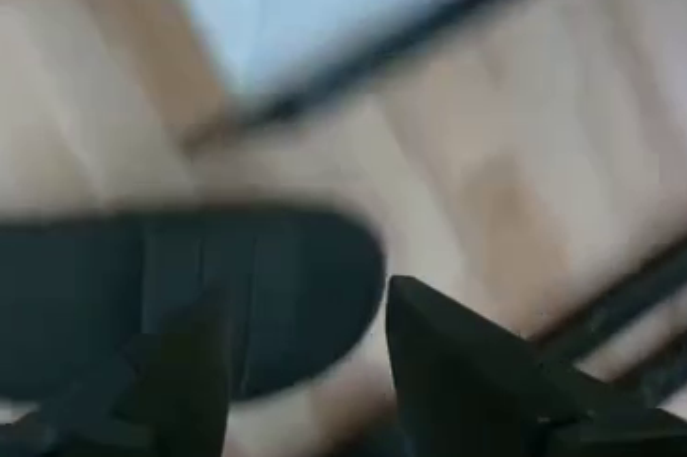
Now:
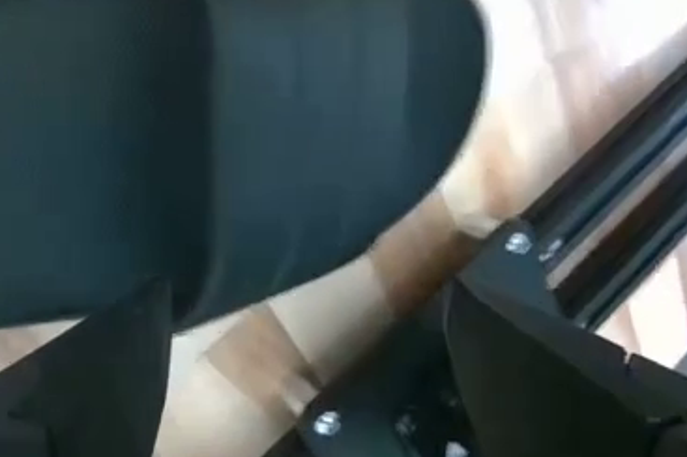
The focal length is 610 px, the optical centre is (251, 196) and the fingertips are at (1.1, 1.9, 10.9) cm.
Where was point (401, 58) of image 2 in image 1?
[298, 263]
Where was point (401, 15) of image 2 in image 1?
[296, 242]
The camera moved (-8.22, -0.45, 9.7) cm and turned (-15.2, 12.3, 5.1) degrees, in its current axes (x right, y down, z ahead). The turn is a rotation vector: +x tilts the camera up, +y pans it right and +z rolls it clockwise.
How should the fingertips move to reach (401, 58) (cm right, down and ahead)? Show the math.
Same point in image 1: (298, 263)
Lens distortion: small
Without the rotation = (298, 263) rotated by (15.2, -12.3, -5.1) degrees = (164, 101)
Parallax in x = 164 − 401 = -237 px
Pixels from centre = 164 − 251 = -87 px
Depth = (focal length × move right − pixels from centre × move ahead) ÷ parallax = (610 × (-8.22) − (-87) × 9.7) ÷ (-237) = (-5014.2 − (-843.9)) ÷ (-237) = -4170.3 ÷ (-237) = 17.6 cm
Right of the camera = (x − centre x) × depth ÷ focal length = (401 − 251) × 17.6 ÷ 610 = 4.3 cm
Down from the camera = (y − centre y) × depth ÷ focal length = (58 − 196) × 17.6 ÷ 610 = -4.0 cm
Offset = (right, down, depth) − fingertips = (4.3, -4.0, 17.6) − (1.1, 1.9, 10.9) = (3.2, -5.9, 6.7) cm
Would closing now pinch that exact spot? no
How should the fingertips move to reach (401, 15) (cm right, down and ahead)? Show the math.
Same point in image 1: (296, 242)
Lens distortion: small
Without the rotation = (296, 242) rotated by (15.2, -12.3, -5.1) degrees = (160, 80)
Parallax in x = 160 − 401 = -241 px
Pixels from centre = 160 − 251 = -91 px
Depth = (focal length × move right − pixels from centre × move ahead) ÷ parallax = (610 × (-8.22) − (-91) × 9.7) ÷ (-241) = (-5014.2 − (-882.7)) ÷ (-241) = -4131.5 ÷ (-241) = 17.1 cm
Right of the camera = (x − centre x) × depth ÷ focal length = (401 − 251) × 17.1 ÷ 610 = 4.2 cm
Down from the camera = (y − centre y) × depth ÷ focal length = (15 − 196) × 17.1 ÷ 610 = -5.1 cm
Offset = (right, down, depth) − fingertips = (4.2, -5.1, 17.1) − (1.1, 1.9, 10.9) = (3.1, -7.0, 6.2) cm
Would closing now pinch that exact spot? no
